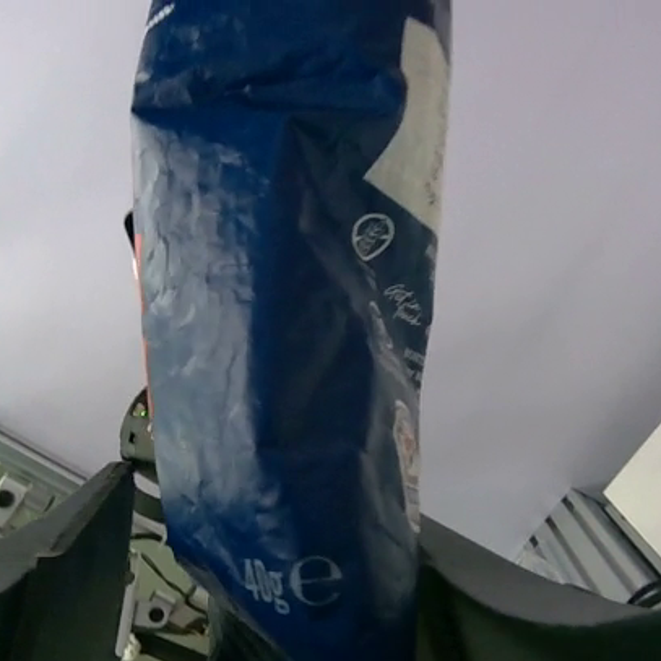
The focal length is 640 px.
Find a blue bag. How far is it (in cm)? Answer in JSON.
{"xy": [291, 114], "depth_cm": 8.0}
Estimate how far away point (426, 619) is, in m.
0.074
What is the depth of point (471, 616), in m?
0.064
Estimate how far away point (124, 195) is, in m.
0.688
